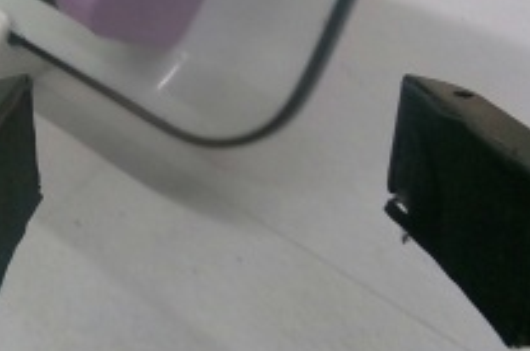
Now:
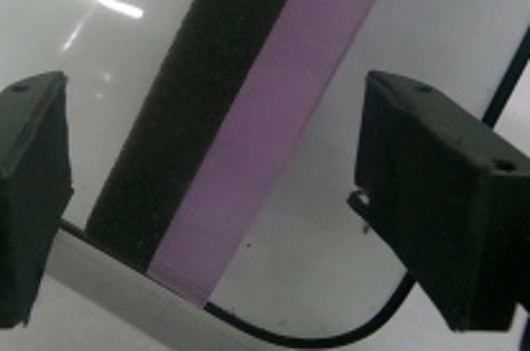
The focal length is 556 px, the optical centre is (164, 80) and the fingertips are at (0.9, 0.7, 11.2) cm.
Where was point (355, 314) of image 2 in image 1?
[260, 113]
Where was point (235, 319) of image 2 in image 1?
[165, 124]
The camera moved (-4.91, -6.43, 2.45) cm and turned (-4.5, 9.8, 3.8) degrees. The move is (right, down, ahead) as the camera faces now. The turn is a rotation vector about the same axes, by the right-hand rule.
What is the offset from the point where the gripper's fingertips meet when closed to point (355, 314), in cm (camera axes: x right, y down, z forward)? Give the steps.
Match in image 1: (260, 113)
Lens distortion: small
With the camera's turn undone = (260, 113) rotated by (4.5, -9.8, -3.8) degrees = (164, 66)
Disparity in y = 66 - 314 = -248 px
Pixels from centre = 66 - 80 = -14 px
Depth = (focal length * move down - pixels from centre * move ahead) / disparity = (556 * (-6.43) - (-14) * 2.45) / (-248) = (-3575.08 - (-34.3)) / (-248) = -3540.78 / (-248) = 14.3 cm
Right of the camera = (x - centre x) * depth / focal length = (355 - 164) * 14.3 / 556 = 4.9 cm
Down from the camera = (y - centre y) * depth / focal length = (314 - 80) * 14.3 / 556 = 6.0 cm
From the fingertips = (right, down, depth) - fingertips = (4.9, 6.0, 14.3) - (0.9, 0.7, 11.2) = (4.0, 5.3, 3.1) cm
Between the fingers? no
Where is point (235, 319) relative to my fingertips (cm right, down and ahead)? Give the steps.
Match in image 1: (165, 124)
Lens distortion: small
With the camera's turn undone = (165, 124) rotated by (4.5, -9.8, -3.8) degrees = (71, 83)
Disparity in y = 83 - 319 = -236 px
Pixels from centre = 83 - 80 = 3 px
Depth = (focal length * move down - pixels from centre * move ahead) / disparity = (556 * (-6.43) - 3 * 2.45) / (-236) = (-3575.08 - 7.35) / (-236) = -3582.43 / (-236) = 15.2 cm
Right of the camera = (x - centre x) * depth / focal length = (235 - 164) * 15.2 / 556 = 1.9 cm
Down from the camera = (y - centre y) * depth / focal length = (319 - 80) * 15.2 / 556 = 6.5 cm
From the fingertips = (right, down, depth) - fingertips = (1.9, 6.5, 15.2) - (0.9, 0.7, 11.2) = (1.0, 5.8, 4.0) cm
Between the fingers? no
